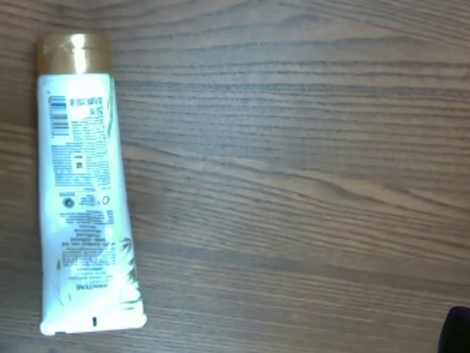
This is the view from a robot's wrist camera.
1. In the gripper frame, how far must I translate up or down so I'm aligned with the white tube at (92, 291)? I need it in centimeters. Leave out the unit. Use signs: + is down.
14.7
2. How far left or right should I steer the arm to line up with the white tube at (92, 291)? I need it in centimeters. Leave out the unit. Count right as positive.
-6.8
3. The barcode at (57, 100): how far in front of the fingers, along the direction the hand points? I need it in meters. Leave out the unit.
0.209
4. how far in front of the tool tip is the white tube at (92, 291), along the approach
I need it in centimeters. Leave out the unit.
18.3
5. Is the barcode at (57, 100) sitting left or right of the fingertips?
left
